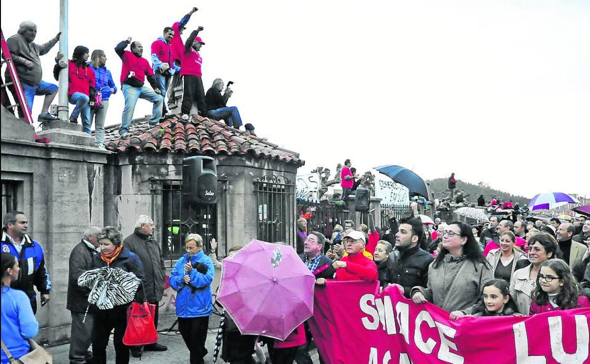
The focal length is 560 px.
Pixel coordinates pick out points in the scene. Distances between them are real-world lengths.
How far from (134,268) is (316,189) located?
16.1 metres

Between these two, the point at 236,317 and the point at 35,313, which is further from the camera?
the point at 35,313

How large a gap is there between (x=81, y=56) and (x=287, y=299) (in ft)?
23.0

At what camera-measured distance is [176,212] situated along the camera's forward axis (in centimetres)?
1075

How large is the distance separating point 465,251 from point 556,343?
4.04ft

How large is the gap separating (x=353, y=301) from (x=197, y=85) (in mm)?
8085

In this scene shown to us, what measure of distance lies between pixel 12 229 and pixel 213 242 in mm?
2583

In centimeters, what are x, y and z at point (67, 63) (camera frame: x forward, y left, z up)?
(958, 389, 203)

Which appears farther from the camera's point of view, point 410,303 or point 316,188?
point 316,188

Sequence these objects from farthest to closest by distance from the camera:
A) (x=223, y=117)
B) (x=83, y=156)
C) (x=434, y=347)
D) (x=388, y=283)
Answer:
(x=223, y=117), (x=83, y=156), (x=388, y=283), (x=434, y=347)

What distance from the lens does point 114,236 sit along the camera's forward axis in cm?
643

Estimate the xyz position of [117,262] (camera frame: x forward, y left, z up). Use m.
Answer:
(6.54, 2.07, -0.94)

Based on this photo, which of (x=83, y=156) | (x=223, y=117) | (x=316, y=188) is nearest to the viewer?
(x=83, y=156)

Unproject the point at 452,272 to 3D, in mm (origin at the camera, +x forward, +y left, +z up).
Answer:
(5781, -1631, -932)

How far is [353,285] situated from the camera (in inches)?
255

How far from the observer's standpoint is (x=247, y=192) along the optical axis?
11070 mm

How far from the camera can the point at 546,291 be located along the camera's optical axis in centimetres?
516

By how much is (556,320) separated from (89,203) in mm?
7178

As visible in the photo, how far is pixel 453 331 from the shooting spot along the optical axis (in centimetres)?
546

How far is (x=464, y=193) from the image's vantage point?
133ft

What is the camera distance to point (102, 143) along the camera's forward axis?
423 inches

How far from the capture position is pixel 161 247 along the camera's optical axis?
10617 mm

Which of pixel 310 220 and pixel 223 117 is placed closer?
pixel 223 117
